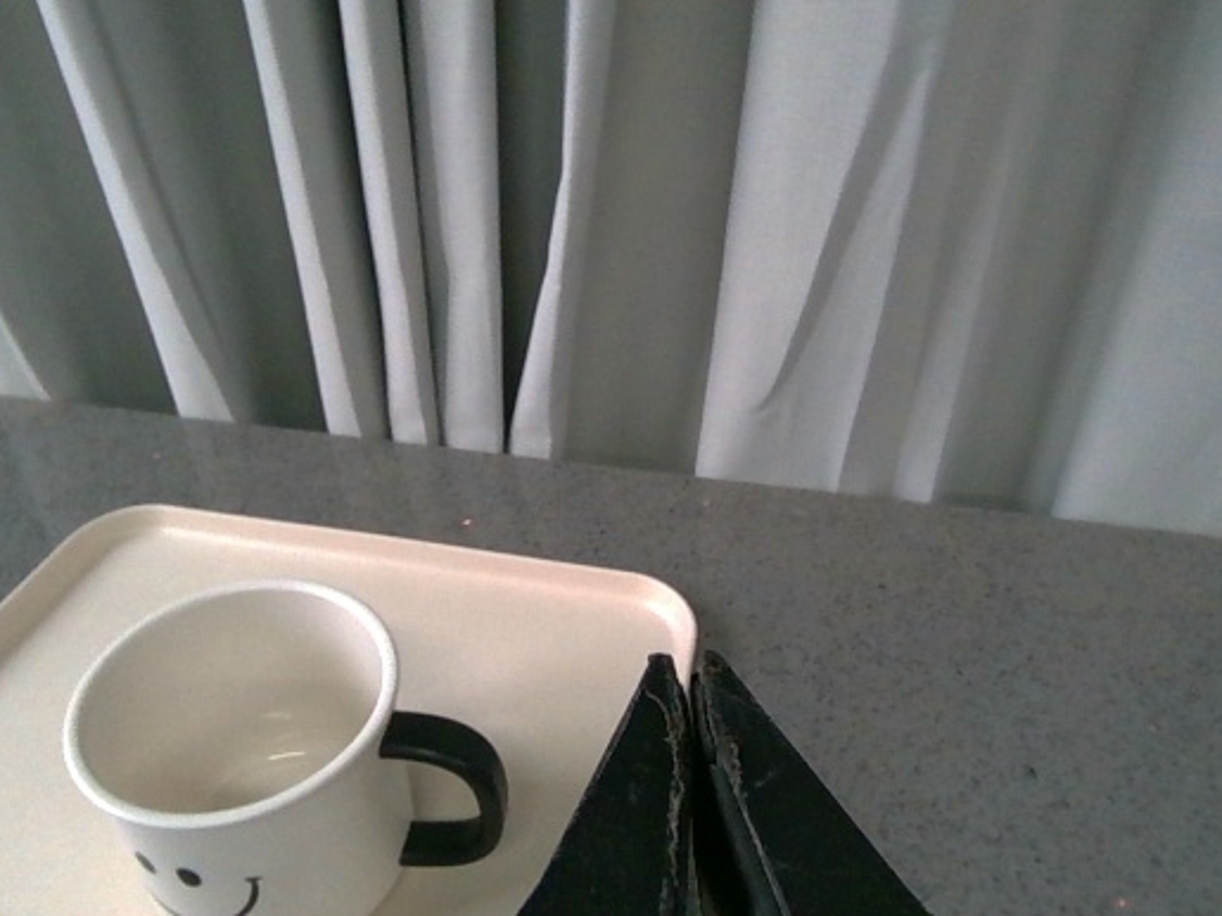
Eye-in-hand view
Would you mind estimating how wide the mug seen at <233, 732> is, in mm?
84 mm, roughly.
